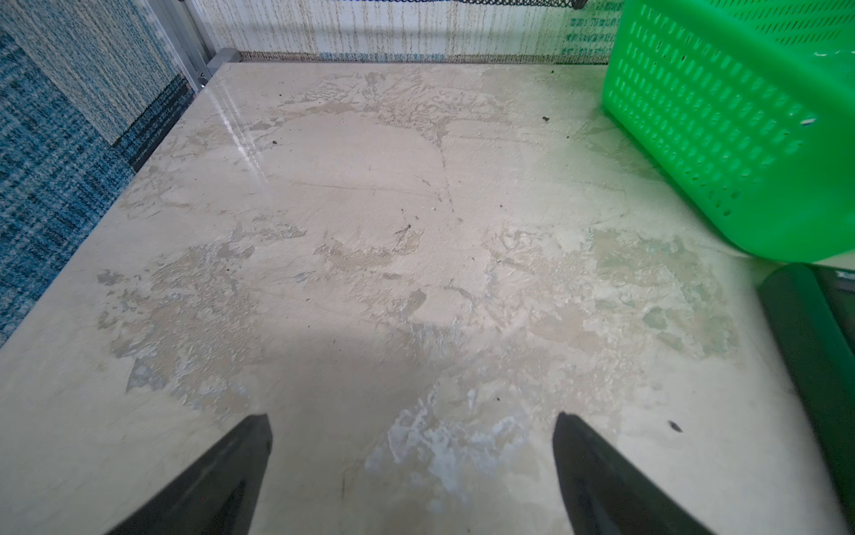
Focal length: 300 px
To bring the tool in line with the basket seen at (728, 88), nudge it right.
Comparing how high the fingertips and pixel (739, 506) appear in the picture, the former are higher.
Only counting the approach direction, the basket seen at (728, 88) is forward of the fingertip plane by 5.4 in.
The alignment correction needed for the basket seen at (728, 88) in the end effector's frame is 7.3 in right and 3.7 in up.
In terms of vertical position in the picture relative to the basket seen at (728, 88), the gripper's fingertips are further down.
